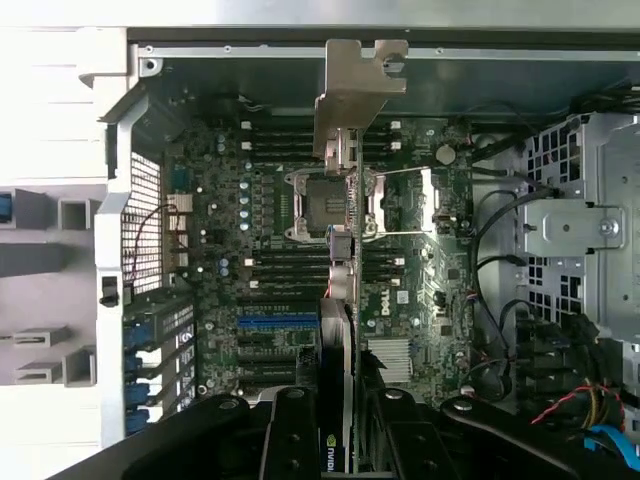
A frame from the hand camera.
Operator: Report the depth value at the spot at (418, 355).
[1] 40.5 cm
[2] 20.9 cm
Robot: 1
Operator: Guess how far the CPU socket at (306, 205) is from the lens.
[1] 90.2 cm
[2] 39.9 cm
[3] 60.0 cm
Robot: 2
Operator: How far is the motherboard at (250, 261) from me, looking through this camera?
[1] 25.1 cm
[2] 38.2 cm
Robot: 2
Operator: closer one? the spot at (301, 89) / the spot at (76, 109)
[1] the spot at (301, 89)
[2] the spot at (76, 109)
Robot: 1
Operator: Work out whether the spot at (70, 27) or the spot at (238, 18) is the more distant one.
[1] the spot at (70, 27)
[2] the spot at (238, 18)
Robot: 1
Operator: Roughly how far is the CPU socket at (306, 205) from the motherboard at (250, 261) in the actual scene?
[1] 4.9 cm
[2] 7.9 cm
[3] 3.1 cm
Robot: 2
